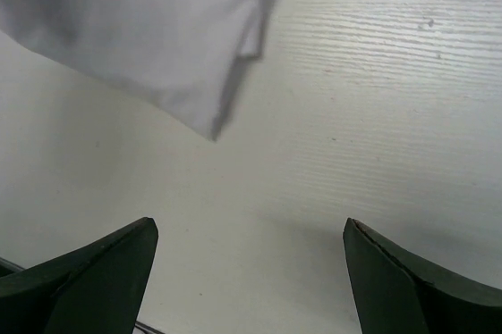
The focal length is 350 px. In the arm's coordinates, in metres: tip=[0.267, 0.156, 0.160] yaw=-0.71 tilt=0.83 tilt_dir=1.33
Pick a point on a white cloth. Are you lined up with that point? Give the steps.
White cloth: at (167, 35)
Going straight down, the gripper lands at: (337, 182)
Gap right in the picture ≈ -0.148 m
Gap up in the picture ≈ 0.122 m
Picture right, in the arm's axes = (cos(yaw), sin(yaw)) = (cos(-0.71), sin(-0.71)) = (0.758, -0.652)
Picture up, in the arm's axes = (-sin(yaw), cos(yaw)) = (0.652, 0.758)
Move = gap right · picture right + gap up · picture up = -0.148 · (0.758, -0.652) + 0.122 · (0.652, 0.758) = (-0.033, 0.189) m
Goal = tip + move = (0.267, 0.156) + (-0.033, 0.189) = (0.234, 0.345) m
Length of the move = √((-0.033)² + 0.189²) = 0.192 m
Lined up (within 0.02 m)? 0.192 ≥ 0.02, so no
